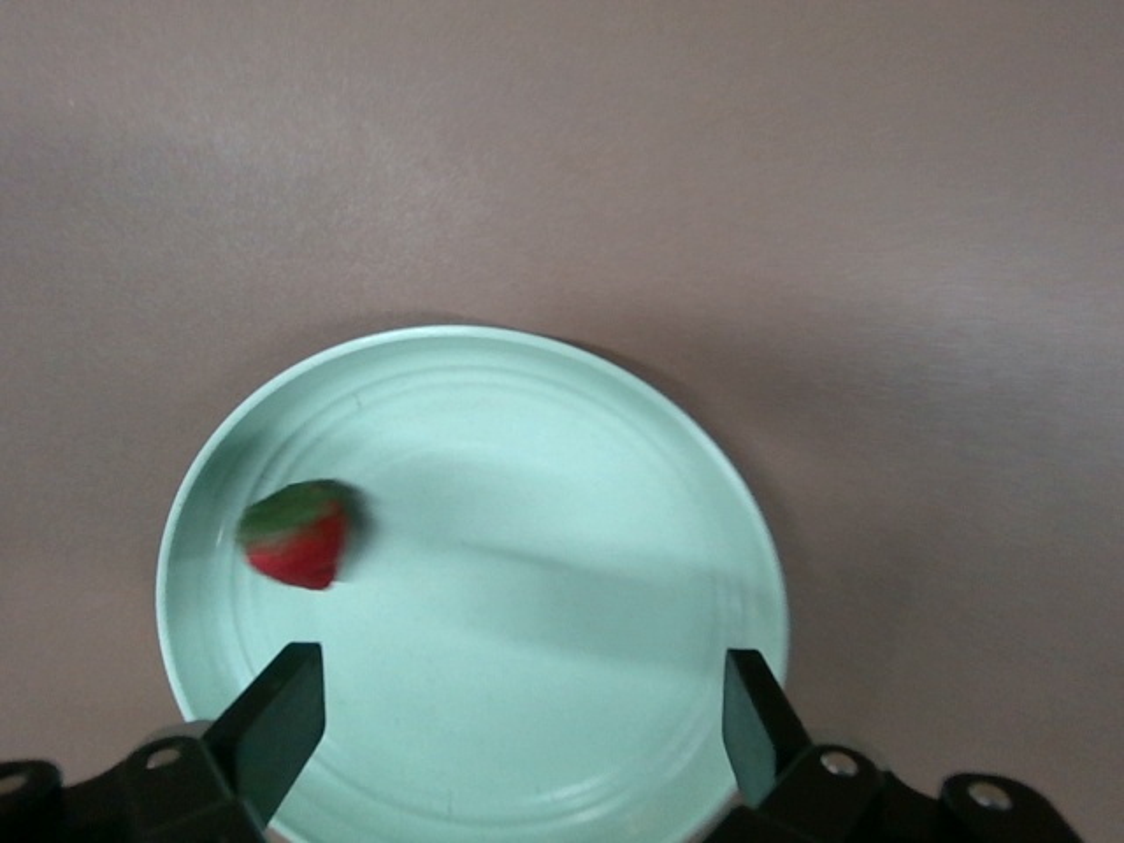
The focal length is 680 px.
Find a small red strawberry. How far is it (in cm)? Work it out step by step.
Pixel: (294, 531)
Endpoints: (241, 518), (344, 539)
Size in pixels = √((344 − 241)² + (539 − 518)²) = 105 px
Actual size ≈ 3.2 cm
Depth = focal length × actual size / size in pixels = 680 × 3.2 / 105 = 20.7 cm
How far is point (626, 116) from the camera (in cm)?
20.2
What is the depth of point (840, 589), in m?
0.232
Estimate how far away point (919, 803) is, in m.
0.103
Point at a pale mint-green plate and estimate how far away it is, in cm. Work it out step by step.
Pixel: (548, 592)
Endpoints: (158, 584), (782, 584)
Size in pixels = 782 − 158 = 624 px
Actual size ≈ 19.3 cm
Depth = focal length × actual size / size in pixels = 680 × 19.3 / 624 = 21.0 cm
